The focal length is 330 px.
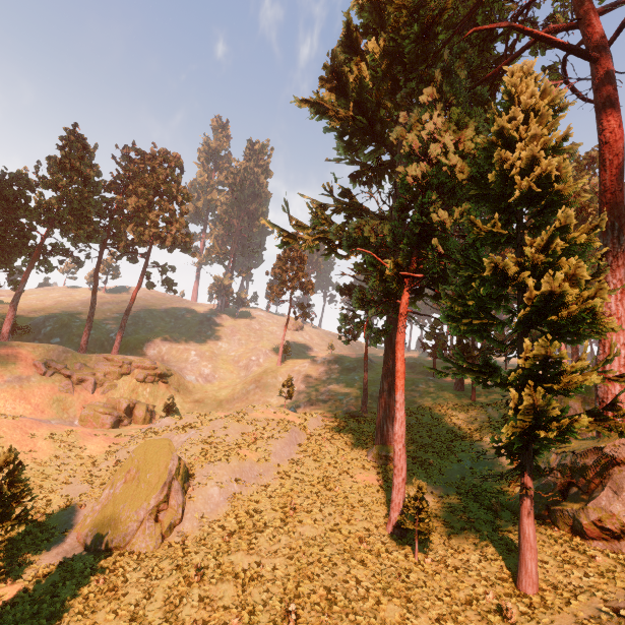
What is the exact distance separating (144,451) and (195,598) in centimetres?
935

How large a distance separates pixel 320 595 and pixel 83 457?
22044 millimetres

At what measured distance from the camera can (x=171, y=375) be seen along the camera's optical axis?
157 feet

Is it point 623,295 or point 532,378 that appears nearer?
point 532,378

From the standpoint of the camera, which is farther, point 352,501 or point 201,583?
point 352,501

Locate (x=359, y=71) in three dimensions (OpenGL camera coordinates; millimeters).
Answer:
(4030, 20644, -27641)

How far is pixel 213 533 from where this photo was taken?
57.5 feet

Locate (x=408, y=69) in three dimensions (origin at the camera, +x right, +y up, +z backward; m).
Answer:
(7.86, 19.93, -26.43)

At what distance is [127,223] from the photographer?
53642mm

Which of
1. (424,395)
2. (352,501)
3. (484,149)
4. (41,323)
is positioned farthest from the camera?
(41,323)

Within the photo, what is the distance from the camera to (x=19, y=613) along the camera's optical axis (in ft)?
45.4

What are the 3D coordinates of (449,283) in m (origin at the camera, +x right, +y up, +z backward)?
(9.96, 2.13, -23.47)

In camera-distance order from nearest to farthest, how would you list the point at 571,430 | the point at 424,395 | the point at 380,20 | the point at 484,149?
the point at 571,430 < the point at 484,149 < the point at 380,20 < the point at 424,395

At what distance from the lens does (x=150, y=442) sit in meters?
21.0

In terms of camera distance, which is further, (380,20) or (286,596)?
(380,20)

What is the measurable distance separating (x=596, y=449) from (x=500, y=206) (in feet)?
43.3

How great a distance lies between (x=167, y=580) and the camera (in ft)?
48.0

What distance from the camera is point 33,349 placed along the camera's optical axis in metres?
38.7

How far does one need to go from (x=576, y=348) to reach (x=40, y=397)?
69194 millimetres

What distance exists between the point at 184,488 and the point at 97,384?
27793 millimetres

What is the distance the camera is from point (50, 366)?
38.1m

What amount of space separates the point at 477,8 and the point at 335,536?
35.7 metres

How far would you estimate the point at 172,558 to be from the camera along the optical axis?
628 inches
